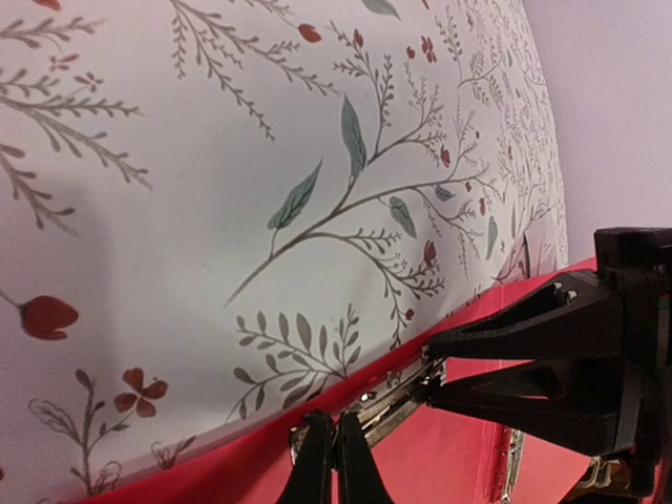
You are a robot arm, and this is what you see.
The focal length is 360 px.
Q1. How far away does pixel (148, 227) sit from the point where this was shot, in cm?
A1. 7.1 cm

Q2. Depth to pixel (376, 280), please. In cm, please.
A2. 12.8 cm

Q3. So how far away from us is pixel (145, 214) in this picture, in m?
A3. 0.070 m

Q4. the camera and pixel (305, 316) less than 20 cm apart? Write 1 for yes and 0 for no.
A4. 1

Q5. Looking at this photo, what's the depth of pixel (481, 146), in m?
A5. 0.214 m

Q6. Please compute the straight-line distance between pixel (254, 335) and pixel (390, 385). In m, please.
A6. 0.064 m

